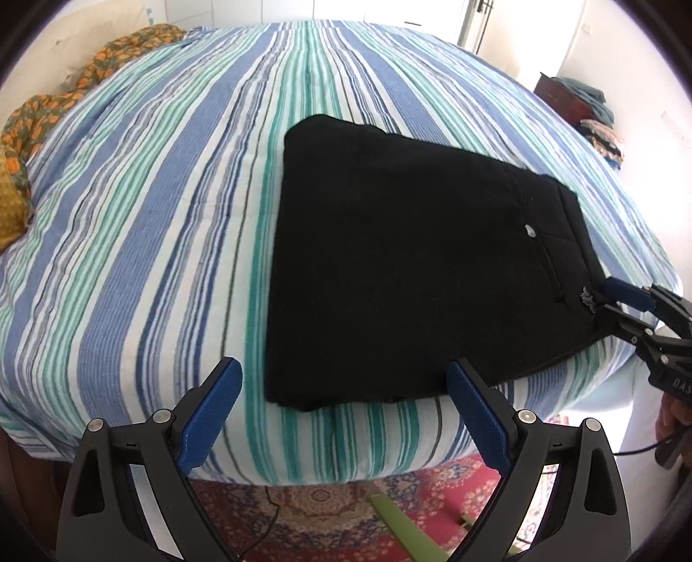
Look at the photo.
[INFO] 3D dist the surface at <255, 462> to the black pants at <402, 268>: 13.5 cm
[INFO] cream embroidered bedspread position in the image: Not found
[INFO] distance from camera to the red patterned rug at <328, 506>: 44.8 cm
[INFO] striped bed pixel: <151, 225>
